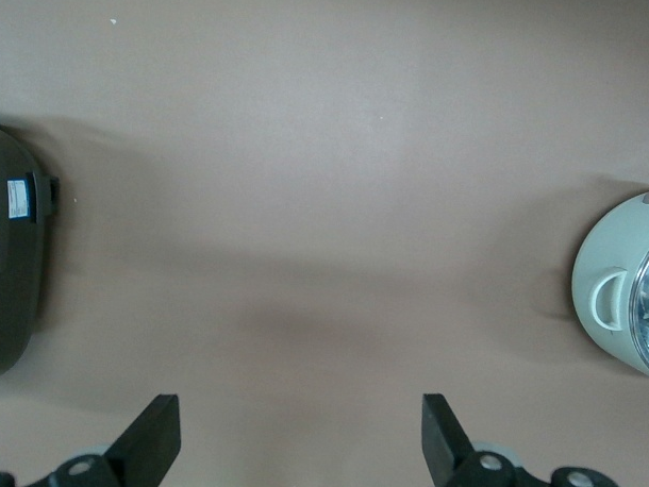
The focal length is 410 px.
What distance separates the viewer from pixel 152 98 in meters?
0.55

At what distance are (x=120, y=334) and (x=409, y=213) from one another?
1.494 feet

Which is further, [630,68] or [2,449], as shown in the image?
[2,449]

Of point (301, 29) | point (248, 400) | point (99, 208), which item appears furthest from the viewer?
point (248, 400)

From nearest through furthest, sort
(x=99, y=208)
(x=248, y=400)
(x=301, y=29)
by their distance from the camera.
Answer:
(x=301, y=29) → (x=99, y=208) → (x=248, y=400)

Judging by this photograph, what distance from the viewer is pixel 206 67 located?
1.790ft

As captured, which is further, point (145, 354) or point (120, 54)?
point (145, 354)

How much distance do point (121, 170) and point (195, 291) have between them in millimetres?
196

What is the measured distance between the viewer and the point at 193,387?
618 millimetres

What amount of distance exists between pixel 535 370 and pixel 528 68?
42.9 cm

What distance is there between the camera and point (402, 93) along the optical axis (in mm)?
547

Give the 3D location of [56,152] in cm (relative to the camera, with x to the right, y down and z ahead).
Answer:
(-36.8, -12.5, 56.6)

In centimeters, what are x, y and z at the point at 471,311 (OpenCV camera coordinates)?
(21.4, 9.8, 59.4)

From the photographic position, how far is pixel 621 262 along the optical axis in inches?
18.69

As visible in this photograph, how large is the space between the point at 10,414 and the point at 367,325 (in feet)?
1.85

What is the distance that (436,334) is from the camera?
60.0 cm

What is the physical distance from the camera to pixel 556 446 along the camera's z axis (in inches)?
24.62

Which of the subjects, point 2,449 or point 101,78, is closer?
point 101,78

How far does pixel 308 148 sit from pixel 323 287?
19.6 centimetres

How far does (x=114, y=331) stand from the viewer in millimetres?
606

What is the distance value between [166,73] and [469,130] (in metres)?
0.41

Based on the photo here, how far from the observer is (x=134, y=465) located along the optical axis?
11.8cm

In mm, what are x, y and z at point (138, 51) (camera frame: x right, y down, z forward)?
(-245, -253, 543)
